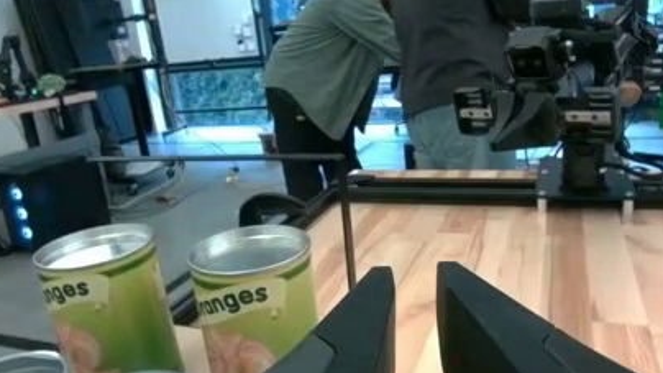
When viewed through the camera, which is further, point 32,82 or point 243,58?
point 243,58

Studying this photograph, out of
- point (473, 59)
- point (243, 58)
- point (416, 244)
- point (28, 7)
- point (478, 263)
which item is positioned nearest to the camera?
point (478, 263)

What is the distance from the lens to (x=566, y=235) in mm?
609

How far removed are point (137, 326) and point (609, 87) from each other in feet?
1.55

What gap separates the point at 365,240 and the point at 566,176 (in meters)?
0.29

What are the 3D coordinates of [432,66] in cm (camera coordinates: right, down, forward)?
(23.0, -27.0, 119.6)

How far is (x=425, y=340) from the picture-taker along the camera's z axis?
0.44 metres

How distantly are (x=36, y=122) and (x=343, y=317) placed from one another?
4486 mm

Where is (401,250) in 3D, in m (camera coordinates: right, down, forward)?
(0.083, 0.076, 0.626)

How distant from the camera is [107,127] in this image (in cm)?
432.2

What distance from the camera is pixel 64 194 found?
3.49 metres

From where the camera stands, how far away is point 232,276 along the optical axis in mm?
265

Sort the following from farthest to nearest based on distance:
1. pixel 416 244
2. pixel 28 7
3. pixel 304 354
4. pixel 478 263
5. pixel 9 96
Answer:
pixel 28 7
pixel 9 96
pixel 416 244
pixel 478 263
pixel 304 354

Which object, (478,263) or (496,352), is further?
(478,263)

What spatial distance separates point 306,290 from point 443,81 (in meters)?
0.98

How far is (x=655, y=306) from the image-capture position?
44.5cm

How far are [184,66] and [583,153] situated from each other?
5030 millimetres

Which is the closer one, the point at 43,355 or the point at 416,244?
the point at 43,355

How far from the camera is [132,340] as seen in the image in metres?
0.31

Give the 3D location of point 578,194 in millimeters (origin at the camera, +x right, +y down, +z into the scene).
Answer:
(329, 11, 688)

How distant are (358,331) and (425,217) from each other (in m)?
0.66

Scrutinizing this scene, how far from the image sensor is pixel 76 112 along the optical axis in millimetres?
4052

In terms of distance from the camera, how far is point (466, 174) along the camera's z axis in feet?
2.88
